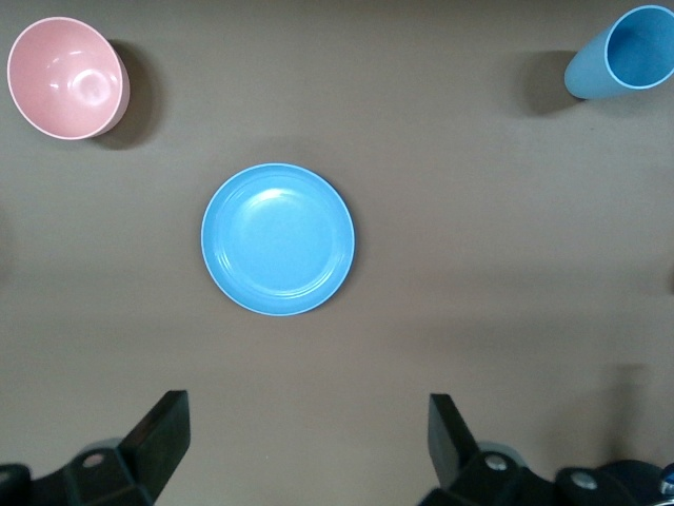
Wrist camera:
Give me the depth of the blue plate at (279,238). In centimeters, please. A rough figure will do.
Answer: 54 centimetres
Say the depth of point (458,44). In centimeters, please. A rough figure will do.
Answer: 51 centimetres
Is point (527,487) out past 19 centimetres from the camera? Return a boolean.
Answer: False
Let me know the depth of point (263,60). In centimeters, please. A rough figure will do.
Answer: 52 centimetres
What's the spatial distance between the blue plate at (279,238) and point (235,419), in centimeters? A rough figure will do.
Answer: 27 centimetres
